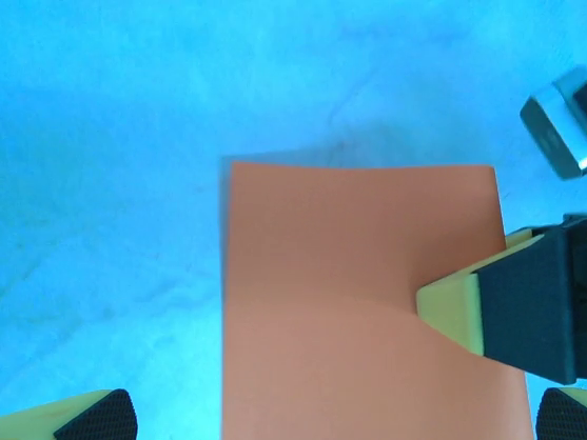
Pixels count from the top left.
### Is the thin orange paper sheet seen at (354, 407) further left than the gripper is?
no

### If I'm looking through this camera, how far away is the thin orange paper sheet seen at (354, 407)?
192 millimeters

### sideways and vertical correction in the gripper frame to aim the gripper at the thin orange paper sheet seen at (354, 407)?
10 millimeters to the right, then 76 millimeters down

